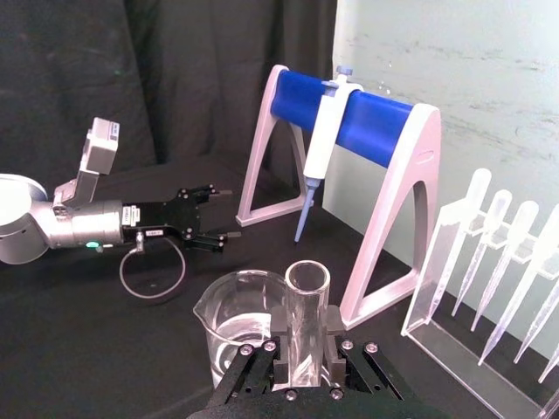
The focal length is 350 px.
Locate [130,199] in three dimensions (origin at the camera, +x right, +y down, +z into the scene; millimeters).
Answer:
(-312, -22, 721)

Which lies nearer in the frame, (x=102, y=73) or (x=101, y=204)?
(x=101, y=204)

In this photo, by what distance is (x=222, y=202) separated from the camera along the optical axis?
70.9 cm

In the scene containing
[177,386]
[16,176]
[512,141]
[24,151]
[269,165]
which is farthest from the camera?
[269,165]

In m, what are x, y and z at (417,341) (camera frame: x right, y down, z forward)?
(0.172, 0.164, 0.426)

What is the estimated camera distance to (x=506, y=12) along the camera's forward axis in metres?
0.594

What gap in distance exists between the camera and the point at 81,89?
2.280 ft

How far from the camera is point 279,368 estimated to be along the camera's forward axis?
13.2cm

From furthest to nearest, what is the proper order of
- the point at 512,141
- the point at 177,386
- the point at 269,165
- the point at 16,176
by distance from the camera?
the point at 269,165, the point at 512,141, the point at 16,176, the point at 177,386

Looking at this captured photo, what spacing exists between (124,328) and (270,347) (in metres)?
0.365

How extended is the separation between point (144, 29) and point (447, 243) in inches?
28.35

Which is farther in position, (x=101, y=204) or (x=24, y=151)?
(x=24, y=151)

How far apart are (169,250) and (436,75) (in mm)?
644

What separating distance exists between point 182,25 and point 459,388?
0.820 m

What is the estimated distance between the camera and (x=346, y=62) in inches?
35.94

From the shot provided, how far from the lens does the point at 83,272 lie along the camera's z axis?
517 mm

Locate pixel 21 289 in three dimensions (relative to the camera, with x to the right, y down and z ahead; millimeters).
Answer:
(-365, 113, 483)

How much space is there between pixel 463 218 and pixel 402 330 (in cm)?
17.6

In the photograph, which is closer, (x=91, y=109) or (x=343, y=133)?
(x=343, y=133)

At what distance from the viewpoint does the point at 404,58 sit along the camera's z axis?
2.531ft

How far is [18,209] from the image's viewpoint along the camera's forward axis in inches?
14.78

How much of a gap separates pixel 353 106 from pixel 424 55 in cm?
43.9

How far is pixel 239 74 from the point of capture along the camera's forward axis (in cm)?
85.2
